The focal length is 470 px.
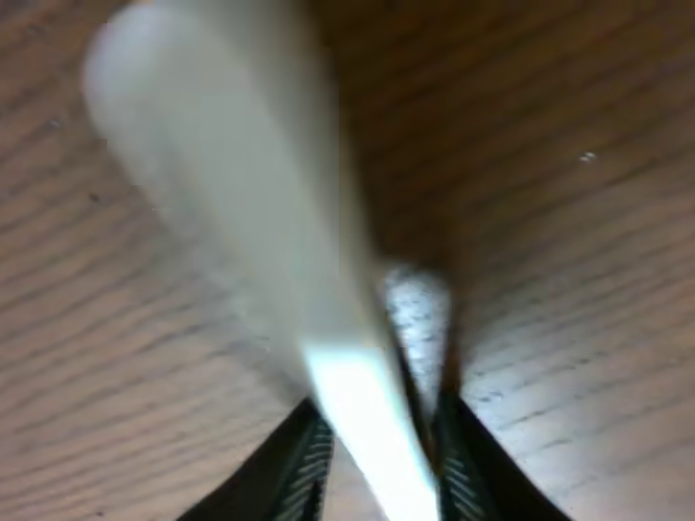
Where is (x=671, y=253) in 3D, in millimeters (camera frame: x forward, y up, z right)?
(71, 1, 52)

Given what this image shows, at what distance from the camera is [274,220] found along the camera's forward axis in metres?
0.075

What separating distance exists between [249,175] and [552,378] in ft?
0.215

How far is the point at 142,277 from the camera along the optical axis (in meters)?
0.083

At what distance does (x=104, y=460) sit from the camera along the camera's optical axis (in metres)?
0.111

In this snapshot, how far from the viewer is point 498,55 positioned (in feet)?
0.195

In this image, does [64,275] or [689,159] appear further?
[64,275]

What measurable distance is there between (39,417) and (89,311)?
3.5 cm

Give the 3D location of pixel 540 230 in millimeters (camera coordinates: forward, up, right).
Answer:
(71, 5, 30)

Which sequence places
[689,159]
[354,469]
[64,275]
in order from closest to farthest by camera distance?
[689,159] → [64,275] → [354,469]

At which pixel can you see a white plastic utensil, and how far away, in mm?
[255,217], 75 mm

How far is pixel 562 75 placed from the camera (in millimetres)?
60

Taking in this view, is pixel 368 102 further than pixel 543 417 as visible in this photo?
No

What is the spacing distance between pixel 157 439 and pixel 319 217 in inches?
2.62

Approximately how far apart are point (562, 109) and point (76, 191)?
0.073 meters

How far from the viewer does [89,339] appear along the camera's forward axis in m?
0.092

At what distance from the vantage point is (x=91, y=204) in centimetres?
7.6

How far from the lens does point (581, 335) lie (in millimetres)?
80
